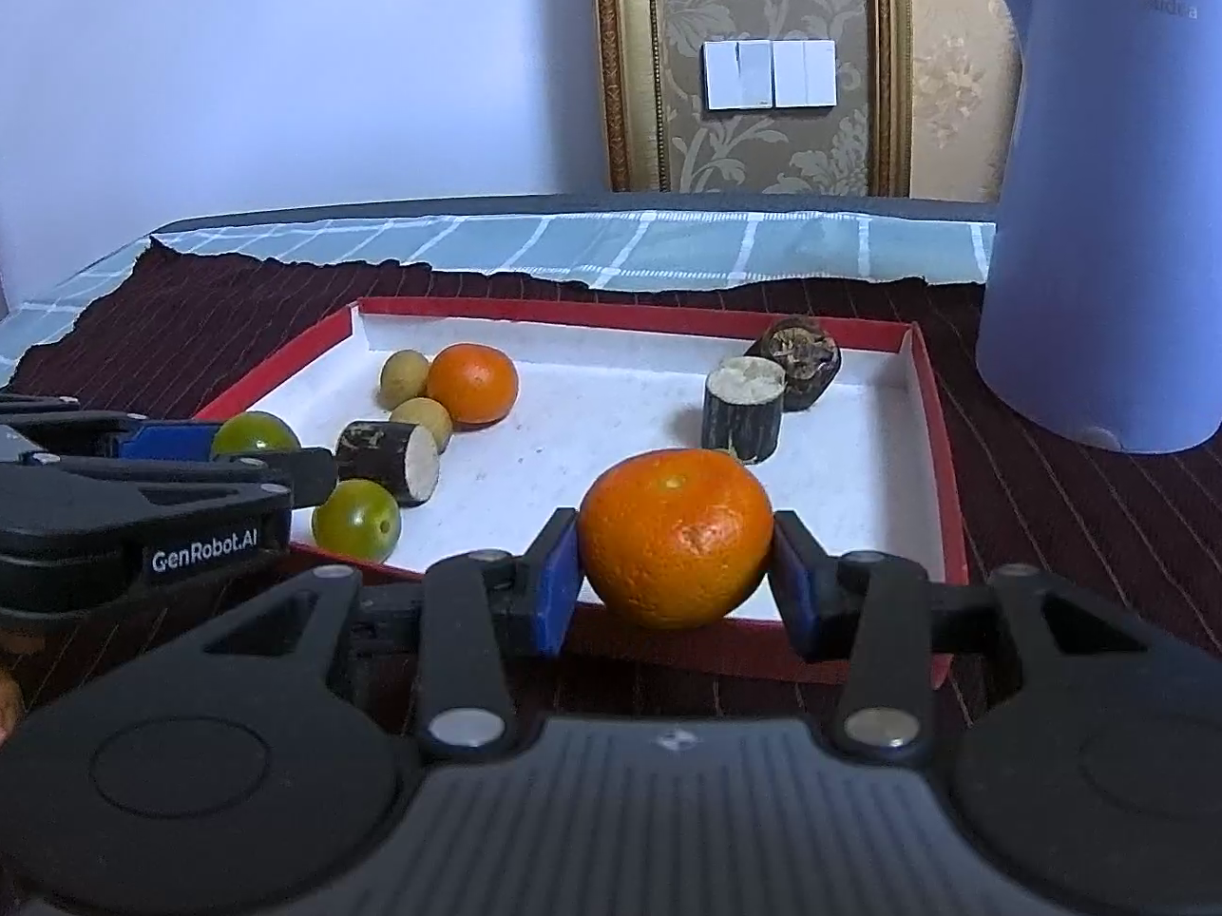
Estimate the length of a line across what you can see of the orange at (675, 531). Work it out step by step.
Real size ≈ 3.6 cm
Edges: (673, 449), (679, 630)
Apparent size = √((679 − 673)² + (630 − 449)²) = 181 px
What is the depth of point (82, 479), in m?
0.105
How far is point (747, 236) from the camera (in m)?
0.550
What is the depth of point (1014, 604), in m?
0.077
